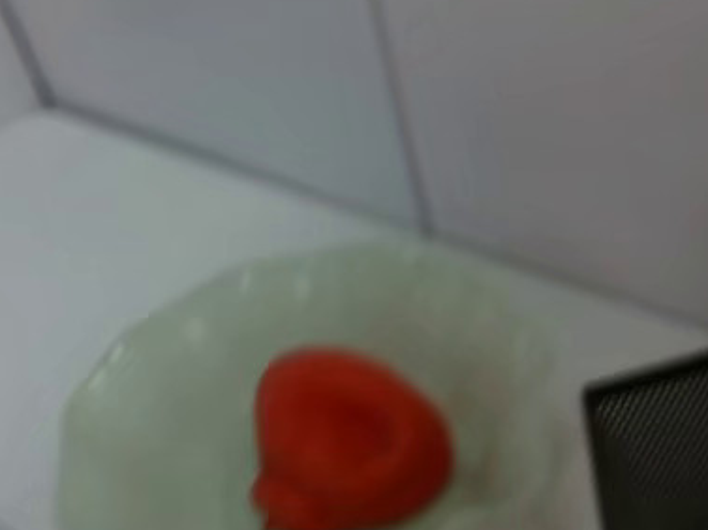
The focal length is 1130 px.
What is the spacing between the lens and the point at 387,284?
542 millimetres

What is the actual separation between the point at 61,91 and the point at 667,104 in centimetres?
53.5

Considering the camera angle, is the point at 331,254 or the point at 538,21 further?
the point at 331,254

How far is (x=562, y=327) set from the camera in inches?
22.21

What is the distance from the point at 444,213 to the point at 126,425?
212 millimetres

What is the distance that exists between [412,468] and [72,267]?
328 millimetres

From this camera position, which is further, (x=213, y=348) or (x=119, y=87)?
(x=119, y=87)

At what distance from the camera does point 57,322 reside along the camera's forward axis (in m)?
0.660

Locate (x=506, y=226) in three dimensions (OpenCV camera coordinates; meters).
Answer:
(0.078, -0.020, 0.591)

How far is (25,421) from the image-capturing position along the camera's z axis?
1.944 feet

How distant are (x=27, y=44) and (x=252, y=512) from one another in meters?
0.493

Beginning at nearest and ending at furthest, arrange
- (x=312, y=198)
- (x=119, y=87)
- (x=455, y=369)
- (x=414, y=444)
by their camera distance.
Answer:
(x=414, y=444), (x=455, y=369), (x=312, y=198), (x=119, y=87)

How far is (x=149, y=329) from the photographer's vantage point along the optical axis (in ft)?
1.776

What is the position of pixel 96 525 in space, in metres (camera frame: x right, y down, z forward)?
(-0.102, 0.104, 0.447)

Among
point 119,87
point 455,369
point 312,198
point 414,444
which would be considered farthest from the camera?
point 119,87

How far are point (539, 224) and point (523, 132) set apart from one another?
0.178 ft

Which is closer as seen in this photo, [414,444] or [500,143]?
[414,444]

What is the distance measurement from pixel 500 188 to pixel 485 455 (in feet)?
0.489

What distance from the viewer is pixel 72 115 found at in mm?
872

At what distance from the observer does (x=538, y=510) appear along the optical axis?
47.7 centimetres

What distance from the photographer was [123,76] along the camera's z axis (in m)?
0.784

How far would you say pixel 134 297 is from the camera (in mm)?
662

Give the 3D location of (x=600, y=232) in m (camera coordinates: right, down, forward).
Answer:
(0.116, -0.015, 0.548)
